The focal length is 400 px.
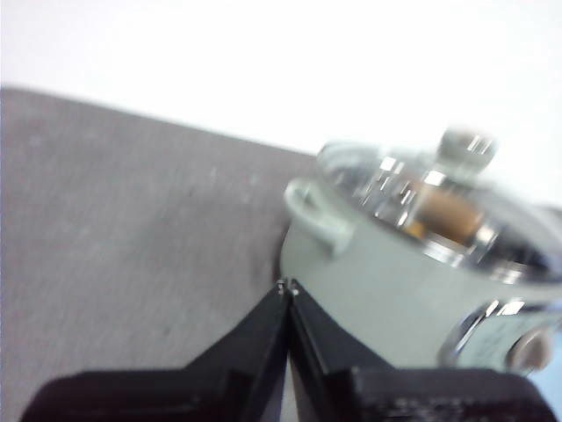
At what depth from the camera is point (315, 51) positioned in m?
0.757

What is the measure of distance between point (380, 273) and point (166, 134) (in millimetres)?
537

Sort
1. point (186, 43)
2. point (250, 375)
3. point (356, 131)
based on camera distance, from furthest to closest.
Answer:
point (356, 131)
point (186, 43)
point (250, 375)

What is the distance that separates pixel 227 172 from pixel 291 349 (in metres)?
0.546

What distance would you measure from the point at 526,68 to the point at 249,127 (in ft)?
1.901

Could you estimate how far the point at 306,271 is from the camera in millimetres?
339

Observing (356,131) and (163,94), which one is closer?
(163,94)

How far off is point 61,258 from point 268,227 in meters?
0.239

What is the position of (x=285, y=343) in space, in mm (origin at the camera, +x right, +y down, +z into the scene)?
(0, 37, 113)

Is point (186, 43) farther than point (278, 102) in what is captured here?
No

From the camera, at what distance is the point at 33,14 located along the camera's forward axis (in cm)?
65.6

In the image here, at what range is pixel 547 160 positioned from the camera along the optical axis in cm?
93.9

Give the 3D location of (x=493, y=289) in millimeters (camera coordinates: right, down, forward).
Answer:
(138, 52, 268)

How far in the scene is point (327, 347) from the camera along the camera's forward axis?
86 mm

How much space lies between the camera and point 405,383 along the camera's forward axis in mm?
55

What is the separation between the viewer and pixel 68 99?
723mm

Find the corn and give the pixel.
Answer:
(444,215)

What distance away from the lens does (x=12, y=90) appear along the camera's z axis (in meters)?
0.688
